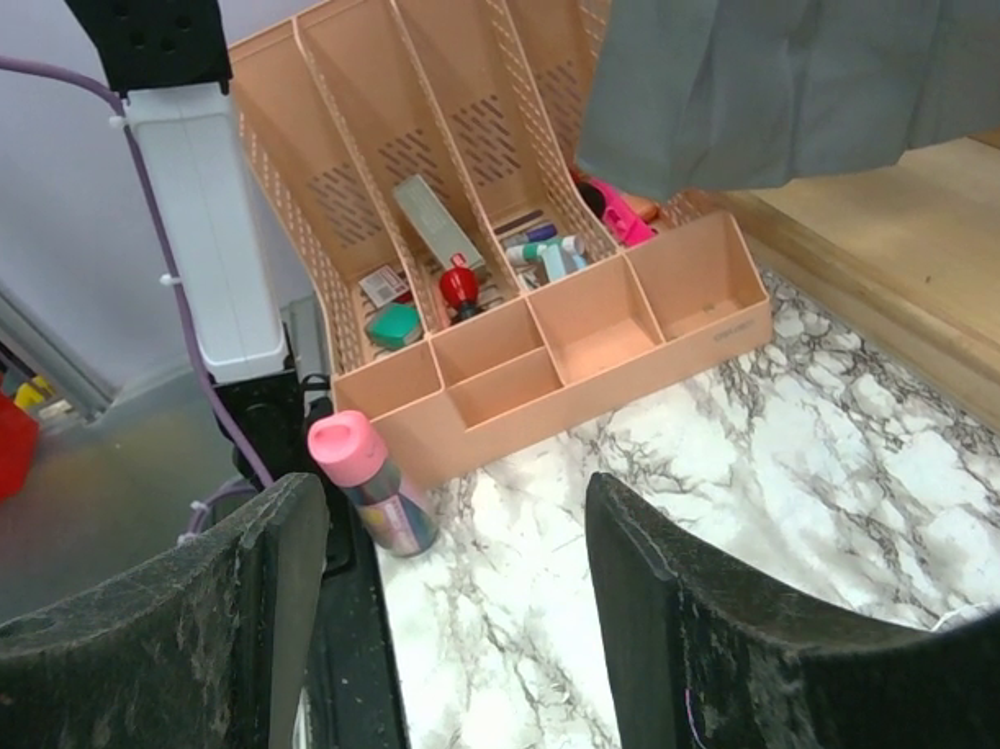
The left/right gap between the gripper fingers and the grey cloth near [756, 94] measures 16.7 cm right.
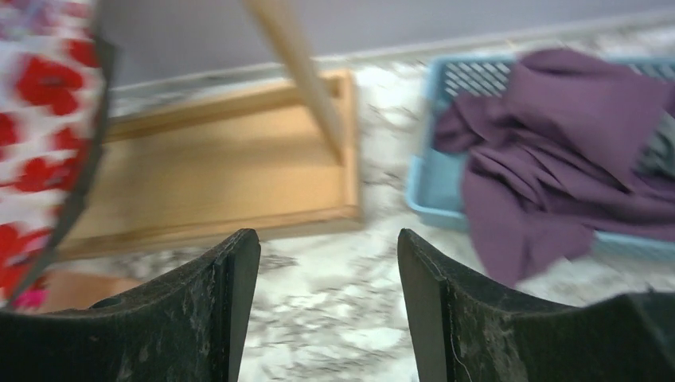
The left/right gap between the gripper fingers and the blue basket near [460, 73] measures 16.4 cm right.
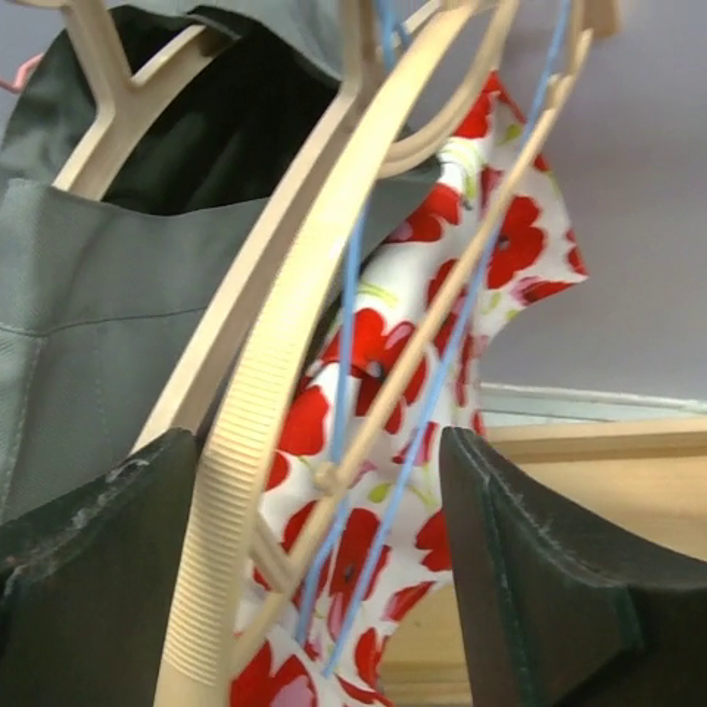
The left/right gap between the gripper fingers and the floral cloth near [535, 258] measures 13.9 cm right.
